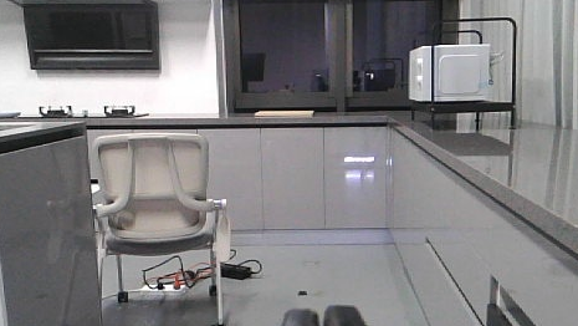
<question>how wide would u say the microwave near (x=456, y=70) is
Report lengths in metres. Return JSON.</question>
<answer>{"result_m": 0.24}</answer>
<question>How long is the microwave near (x=456, y=70), as best you can tell (metres)? Return JSON.</question>
<answer>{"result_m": 0.37}</answer>
<question>Depth reading at the microwave near (x=456, y=70) (metres)? Return JSON.</question>
<answer>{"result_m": 2.69}</answer>
